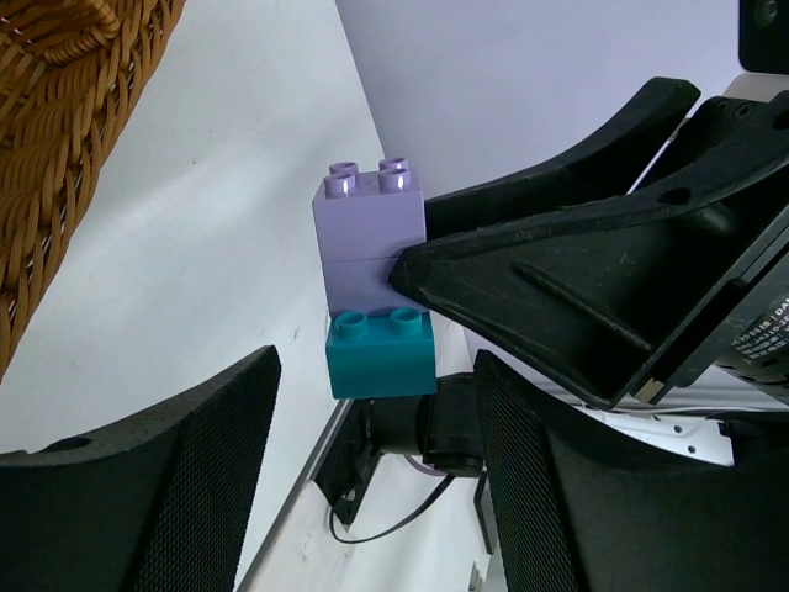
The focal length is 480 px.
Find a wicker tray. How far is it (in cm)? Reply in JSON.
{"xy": [78, 58], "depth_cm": 21.6}
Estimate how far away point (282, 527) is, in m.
0.373
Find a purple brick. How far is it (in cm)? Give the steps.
Position in the image: (358, 284)
Endpoints: (372, 259), (376, 313)
Apparent span = sqrt((376 - 372)^2 + (313 - 259)^2) = 54 px
Physical span: about 1.7 cm
Distance = focal length * physical span / apparent span = 480 * 1.7 / 54 = 15.1 cm
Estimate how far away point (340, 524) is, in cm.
44.5
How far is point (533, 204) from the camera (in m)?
0.169
